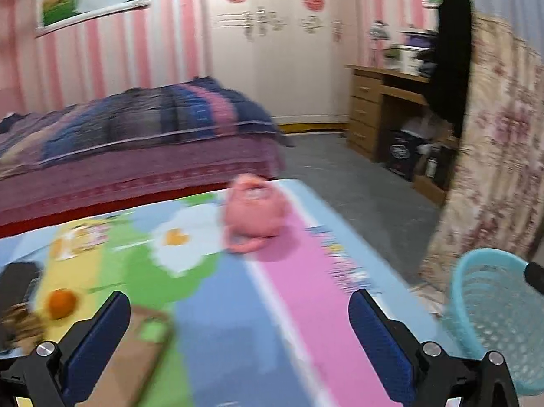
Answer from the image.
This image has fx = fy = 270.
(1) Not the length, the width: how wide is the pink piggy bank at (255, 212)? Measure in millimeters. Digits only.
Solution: 86
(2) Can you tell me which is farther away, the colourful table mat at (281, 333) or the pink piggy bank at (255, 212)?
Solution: pink piggy bank
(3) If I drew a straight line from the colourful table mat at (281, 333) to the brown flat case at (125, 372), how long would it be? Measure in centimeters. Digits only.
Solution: 15.3
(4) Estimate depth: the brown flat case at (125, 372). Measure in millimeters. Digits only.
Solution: 201
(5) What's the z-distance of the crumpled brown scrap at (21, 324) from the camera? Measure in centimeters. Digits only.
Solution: 20.4
